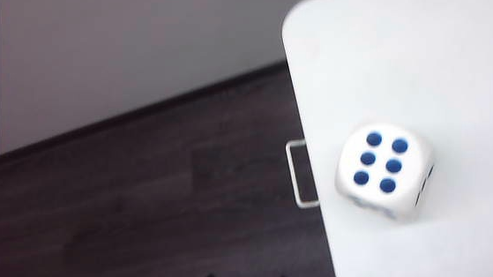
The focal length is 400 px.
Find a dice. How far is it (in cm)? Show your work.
Pixel: (386, 162)
Opposite edges: (342, 151), (425, 183)
Apparent span = √((425 - 342)² + (183 - 151)²) = 89 px
Real span ≈ 8.2 cm
Depth = focal length · real span / apparent span = 400 · 8.2 / 89 = 36.9 cm
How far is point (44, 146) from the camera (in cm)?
166.0
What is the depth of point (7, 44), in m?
1.052
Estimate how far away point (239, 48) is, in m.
1.224
